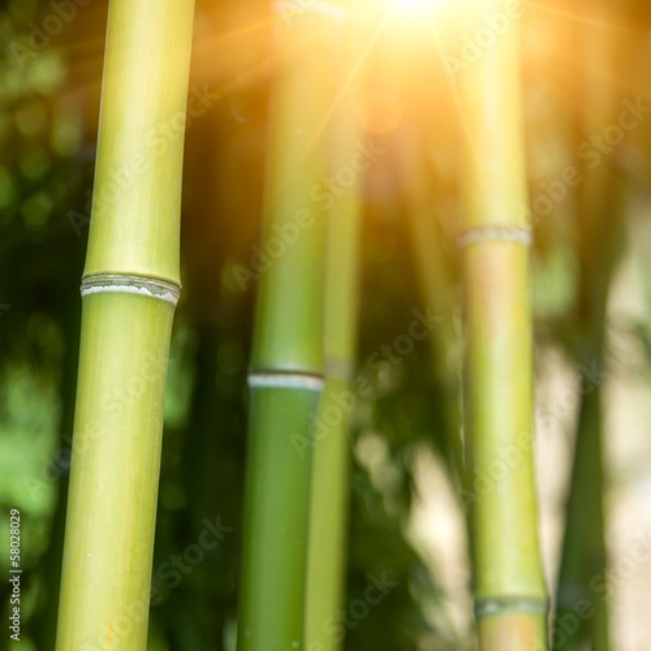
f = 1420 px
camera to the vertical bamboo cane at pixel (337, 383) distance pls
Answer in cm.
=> I'd say 173.6 cm.
